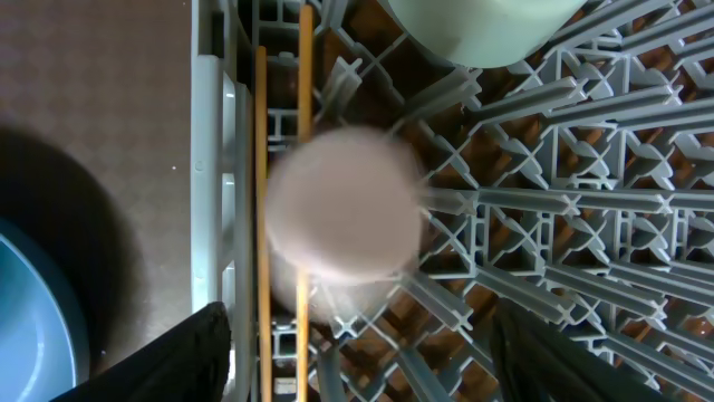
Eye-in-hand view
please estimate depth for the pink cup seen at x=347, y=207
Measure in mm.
133
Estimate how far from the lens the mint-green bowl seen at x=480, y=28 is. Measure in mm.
170
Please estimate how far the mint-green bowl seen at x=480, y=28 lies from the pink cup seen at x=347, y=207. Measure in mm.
111
